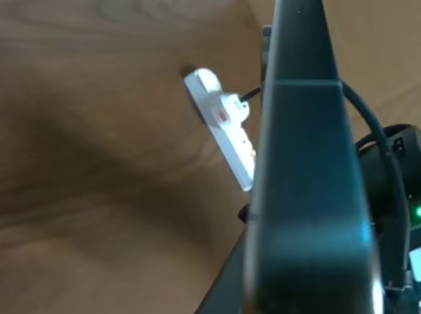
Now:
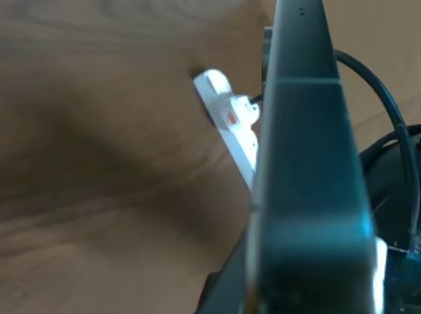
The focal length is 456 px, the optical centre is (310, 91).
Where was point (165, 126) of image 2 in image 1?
[157, 124]
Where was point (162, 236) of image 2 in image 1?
[156, 230]
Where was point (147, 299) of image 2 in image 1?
[142, 291]
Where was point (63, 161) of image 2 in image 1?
[58, 157]
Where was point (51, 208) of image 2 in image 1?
[47, 203]
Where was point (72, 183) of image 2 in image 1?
[67, 179]
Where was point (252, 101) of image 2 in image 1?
[242, 99]
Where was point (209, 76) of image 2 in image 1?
[199, 74]
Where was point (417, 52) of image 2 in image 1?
[403, 51]
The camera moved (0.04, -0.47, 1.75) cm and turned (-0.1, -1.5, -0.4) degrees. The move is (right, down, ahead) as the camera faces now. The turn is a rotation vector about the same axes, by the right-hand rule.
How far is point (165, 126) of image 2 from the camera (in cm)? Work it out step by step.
In image 1: (157, 124)
Lens distortion: small
Without the rotation = (157, 124) rotated by (0.1, 1.5, 0.4) degrees = (170, 122)
Disparity in x = 170 − 165 = 5 px, too small to triangulate
Depth ≈ 60.4 cm
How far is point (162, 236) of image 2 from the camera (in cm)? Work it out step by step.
In image 1: (156, 230)
Lens distortion: small
Without the rotation = (156, 230) rotated by (0.1, 1.5, 0.4) degrees = (168, 227)
Disparity in y = 227 − 236 = -9 px, too small to triangulate
Depth ≈ 50.7 cm
